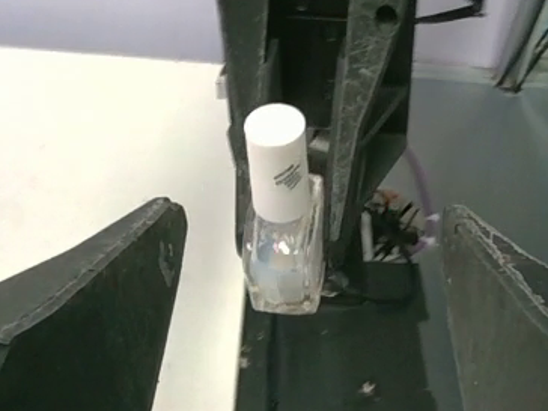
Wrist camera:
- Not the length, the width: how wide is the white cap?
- 0.6 inches
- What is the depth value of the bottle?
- 7.3 inches
